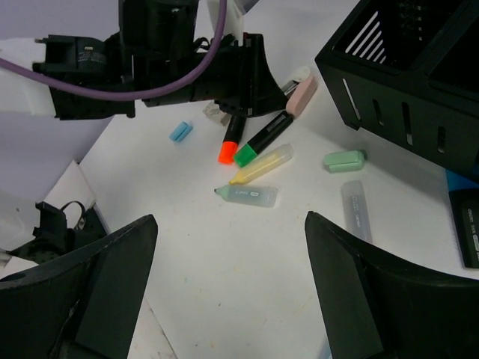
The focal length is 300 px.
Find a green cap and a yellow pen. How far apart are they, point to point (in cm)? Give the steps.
Green cap: at (247, 153), depth ≈ 43.7 cm
Yellow pen: at (281, 155), depth ≈ 41.0 cm
Offset across the image ≈ 4.7 cm
Depth offset = 43.7 − 41.0 = 2.7 cm
Straight-line distance = √(offset across the image² + depth offset²) = √(4.7² + 2.7²) = 5.4 cm
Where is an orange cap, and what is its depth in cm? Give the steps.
Position in the image: (230, 147)
Edges: (224, 163), (231, 141)
Size in the image = √((231 − 224)² + (163 − 141)²) = 23 px
Actual size ≈ 3.5 cm
Depth = focal length × actual size / size in the image = 300 × 3.5 / 23 = 45.7 cm
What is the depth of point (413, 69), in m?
0.227
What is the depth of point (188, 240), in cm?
45.6
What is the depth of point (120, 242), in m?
0.105
